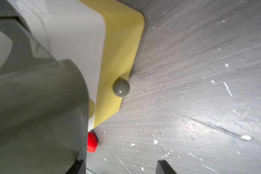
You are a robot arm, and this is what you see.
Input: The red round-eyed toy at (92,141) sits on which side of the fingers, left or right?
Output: left
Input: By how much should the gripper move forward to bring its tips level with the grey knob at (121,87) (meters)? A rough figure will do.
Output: roughly 0.13 m
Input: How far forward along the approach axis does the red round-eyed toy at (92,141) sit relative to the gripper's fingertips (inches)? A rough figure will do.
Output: roughly 10 in
